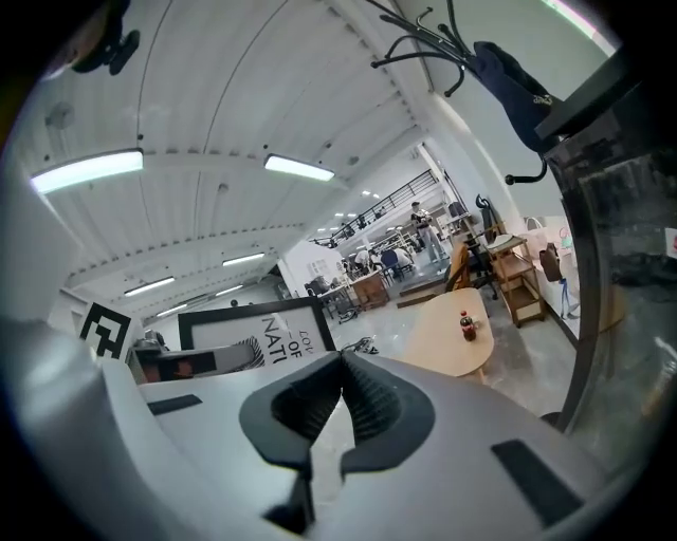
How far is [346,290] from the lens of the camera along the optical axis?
4517mm

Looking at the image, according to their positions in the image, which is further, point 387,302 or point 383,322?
point 387,302

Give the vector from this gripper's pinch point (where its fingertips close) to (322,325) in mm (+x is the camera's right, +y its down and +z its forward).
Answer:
(-25, 37, 159)

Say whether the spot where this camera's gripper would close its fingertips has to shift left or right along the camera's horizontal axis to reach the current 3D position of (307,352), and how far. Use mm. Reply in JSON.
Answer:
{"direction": "left", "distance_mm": 44}

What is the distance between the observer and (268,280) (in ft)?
18.091

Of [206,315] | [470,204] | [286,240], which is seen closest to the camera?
[206,315]

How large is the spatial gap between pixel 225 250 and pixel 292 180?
2.620 meters

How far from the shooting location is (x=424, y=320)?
112.6 cm

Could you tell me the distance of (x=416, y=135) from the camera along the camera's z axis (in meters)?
2.337

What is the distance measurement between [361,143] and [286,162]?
1.519m

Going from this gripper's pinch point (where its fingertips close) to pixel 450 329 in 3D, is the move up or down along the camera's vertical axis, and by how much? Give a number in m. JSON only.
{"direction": "down", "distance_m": 0.288}

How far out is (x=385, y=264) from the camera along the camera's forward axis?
3969mm

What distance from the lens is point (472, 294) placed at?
1067mm

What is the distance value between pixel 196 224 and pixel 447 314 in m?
3.717

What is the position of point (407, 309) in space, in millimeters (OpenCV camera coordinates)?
(1182, 633, 2686)

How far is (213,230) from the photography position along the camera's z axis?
266.4 centimetres

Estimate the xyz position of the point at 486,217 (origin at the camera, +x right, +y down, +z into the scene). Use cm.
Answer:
(180.5, -70.0, 153.8)

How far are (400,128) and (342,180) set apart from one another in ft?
5.194

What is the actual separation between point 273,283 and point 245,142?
4721 mm

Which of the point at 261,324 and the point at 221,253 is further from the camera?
the point at 221,253

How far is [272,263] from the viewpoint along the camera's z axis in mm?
5287

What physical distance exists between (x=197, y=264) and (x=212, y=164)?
10.629ft

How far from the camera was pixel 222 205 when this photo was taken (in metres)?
2.236

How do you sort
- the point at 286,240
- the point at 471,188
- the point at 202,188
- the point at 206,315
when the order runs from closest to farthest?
the point at 206,315, the point at 202,188, the point at 471,188, the point at 286,240

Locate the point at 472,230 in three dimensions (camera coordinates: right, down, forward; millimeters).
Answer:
(2460, -796, 2472)

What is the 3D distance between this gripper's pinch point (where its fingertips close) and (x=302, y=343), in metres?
0.148

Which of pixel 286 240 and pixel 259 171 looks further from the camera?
pixel 286 240
